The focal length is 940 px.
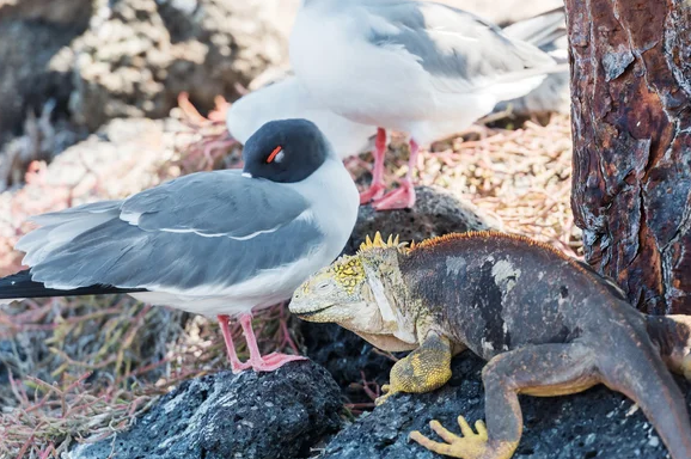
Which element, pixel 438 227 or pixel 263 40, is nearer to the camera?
pixel 438 227

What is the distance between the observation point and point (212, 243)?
3.57 metres

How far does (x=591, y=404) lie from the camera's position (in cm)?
267

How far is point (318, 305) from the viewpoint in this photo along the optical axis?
122 inches

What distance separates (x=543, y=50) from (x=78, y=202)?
10.2 feet

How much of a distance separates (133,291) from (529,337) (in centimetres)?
153

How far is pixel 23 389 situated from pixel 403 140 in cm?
258

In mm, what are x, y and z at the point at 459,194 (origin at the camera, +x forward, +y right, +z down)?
(5037, 612, -189)

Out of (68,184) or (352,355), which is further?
(68,184)

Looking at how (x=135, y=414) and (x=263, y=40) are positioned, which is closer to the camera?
(x=135, y=414)

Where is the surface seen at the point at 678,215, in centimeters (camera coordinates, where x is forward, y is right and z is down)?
(296, 105, -4)

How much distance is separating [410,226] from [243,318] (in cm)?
100

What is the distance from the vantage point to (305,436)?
132 inches

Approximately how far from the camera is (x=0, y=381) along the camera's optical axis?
546cm

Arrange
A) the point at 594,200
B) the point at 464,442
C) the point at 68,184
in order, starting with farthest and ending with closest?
the point at 68,184, the point at 594,200, the point at 464,442

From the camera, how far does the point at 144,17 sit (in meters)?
7.34

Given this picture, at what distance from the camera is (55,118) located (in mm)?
8105

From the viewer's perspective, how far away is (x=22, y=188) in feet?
22.9

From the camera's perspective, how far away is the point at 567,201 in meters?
4.94

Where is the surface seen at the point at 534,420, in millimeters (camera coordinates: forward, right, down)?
(2736, 551, 554)

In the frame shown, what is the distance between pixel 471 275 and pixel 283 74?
348cm

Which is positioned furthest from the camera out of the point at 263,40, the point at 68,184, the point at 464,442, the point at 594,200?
the point at 263,40

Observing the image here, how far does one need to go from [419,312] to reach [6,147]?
5.79 metres
